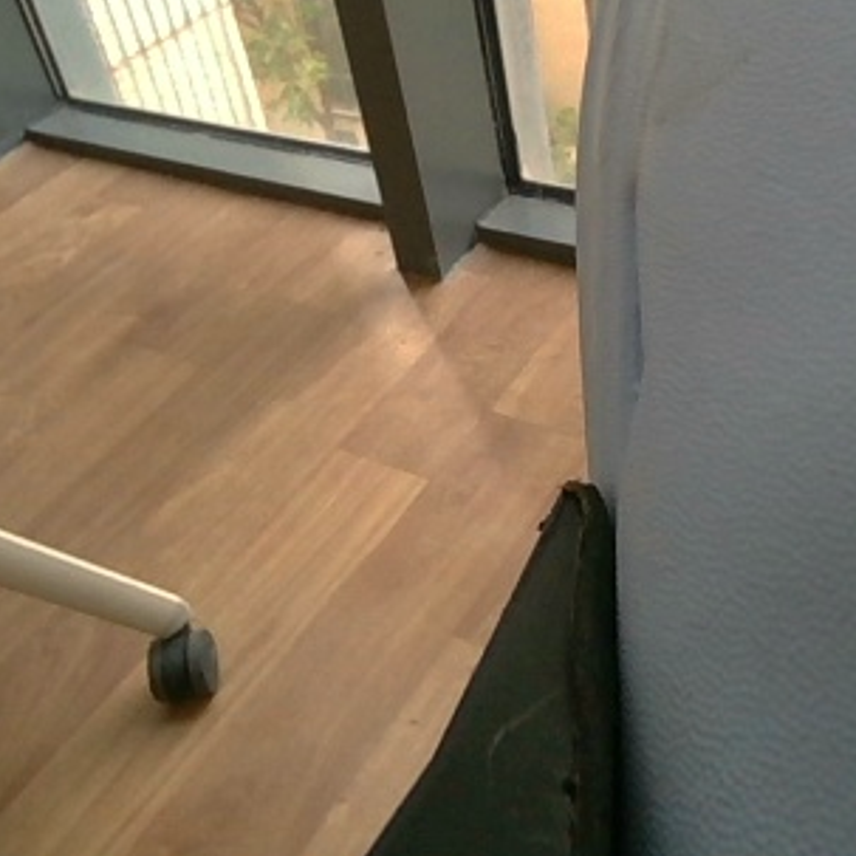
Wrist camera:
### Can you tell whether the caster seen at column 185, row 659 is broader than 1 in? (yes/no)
Yes

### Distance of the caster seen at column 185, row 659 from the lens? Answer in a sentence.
The depth of the caster seen at column 185, row 659 is 79.1 cm.

